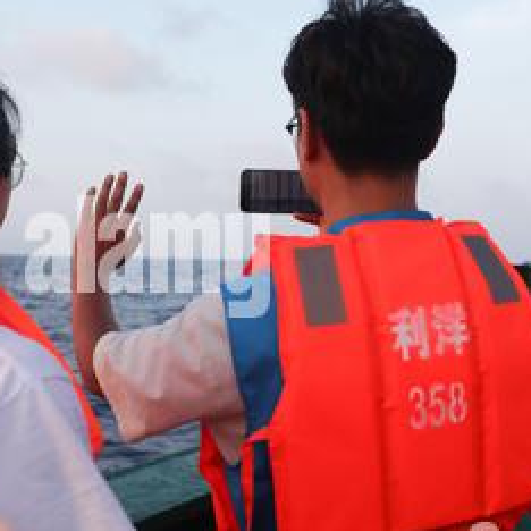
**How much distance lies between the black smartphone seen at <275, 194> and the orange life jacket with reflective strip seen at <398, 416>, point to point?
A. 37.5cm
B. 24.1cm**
A

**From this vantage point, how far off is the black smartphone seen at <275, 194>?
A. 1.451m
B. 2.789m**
A

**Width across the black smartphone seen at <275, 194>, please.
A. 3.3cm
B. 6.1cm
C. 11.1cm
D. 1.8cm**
B

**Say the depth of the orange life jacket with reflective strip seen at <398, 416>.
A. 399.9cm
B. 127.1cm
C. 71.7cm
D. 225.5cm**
B

